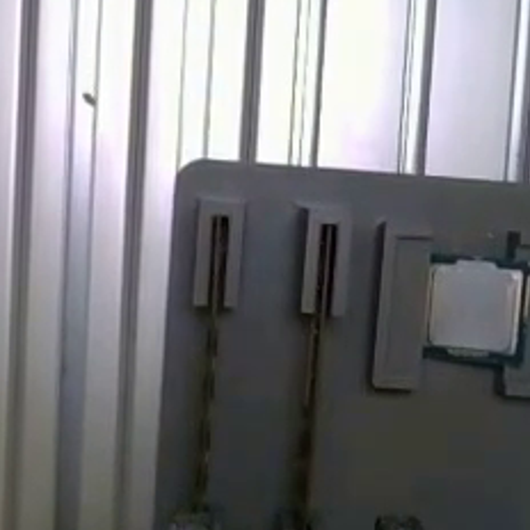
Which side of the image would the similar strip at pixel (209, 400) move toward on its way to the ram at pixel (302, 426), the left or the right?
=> right
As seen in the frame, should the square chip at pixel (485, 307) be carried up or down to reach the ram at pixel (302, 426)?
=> down
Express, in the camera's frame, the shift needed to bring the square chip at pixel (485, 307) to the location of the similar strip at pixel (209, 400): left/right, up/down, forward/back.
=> left by 9.7 centimeters / down by 3.3 centimeters / forward by 0.6 centimeters
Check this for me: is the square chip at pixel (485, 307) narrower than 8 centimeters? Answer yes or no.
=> yes
